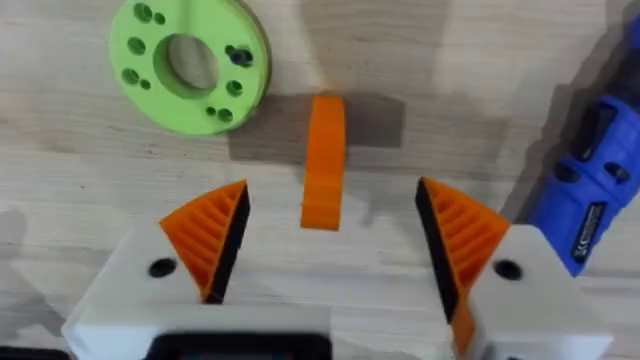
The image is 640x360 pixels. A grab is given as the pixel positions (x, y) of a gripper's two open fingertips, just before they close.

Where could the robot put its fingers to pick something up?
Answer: [[285, 161], [362, 168]]

